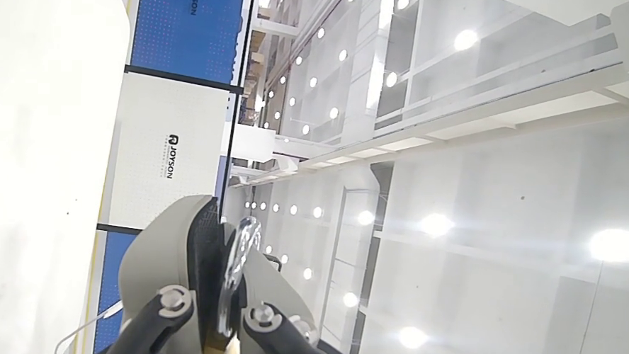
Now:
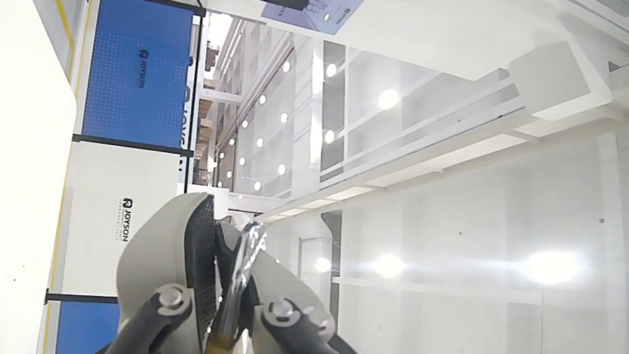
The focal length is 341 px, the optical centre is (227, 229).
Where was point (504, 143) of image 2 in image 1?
[591, 102]
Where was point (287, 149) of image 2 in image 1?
[342, 91]
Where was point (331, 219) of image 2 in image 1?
[381, 170]
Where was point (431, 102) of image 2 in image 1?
[515, 46]
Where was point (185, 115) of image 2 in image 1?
[237, 47]
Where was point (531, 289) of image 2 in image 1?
[589, 266]
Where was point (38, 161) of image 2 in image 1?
[91, 90]
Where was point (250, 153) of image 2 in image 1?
[301, 94]
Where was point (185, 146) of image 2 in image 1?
[235, 82]
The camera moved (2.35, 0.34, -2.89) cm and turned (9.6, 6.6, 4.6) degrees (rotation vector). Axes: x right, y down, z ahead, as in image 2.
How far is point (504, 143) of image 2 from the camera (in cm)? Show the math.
Same point in image 1: (591, 102)
Lens distortion: too large to triangulate
Depth ≈ 481.6 cm
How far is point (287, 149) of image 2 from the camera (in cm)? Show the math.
Same point in image 1: (342, 91)
Lens distortion: small
Corrected for the turn = (342, 91) rotated by (-9.6, -6.6, -4.6) degrees = (287, 150)
Parallax in y = 150 − 149 = 1 px, too small to triangulate
Depth ≈ 963.1 cm
